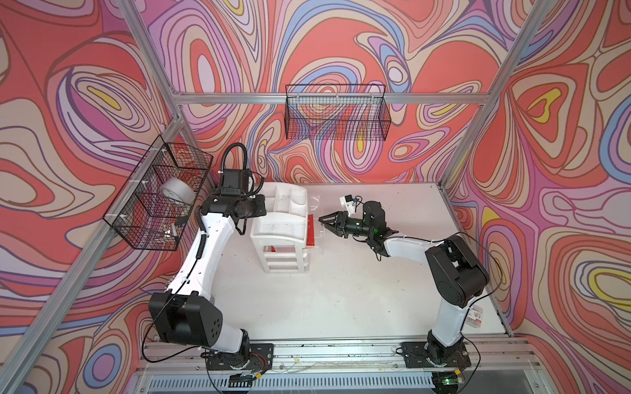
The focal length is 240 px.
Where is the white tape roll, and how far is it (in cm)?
(176, 189), 74.9 cm
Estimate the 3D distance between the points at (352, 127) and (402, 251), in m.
0.612
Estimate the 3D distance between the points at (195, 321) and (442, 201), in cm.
113.4
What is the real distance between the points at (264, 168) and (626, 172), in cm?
115.5
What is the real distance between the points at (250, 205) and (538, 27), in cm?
101.2
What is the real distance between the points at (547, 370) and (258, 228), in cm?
98.2
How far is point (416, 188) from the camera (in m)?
1.229
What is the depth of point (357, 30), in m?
0.778
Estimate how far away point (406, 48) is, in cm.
81.7
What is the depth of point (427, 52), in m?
0.826
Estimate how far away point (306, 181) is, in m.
1.253
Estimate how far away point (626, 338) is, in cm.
52.4
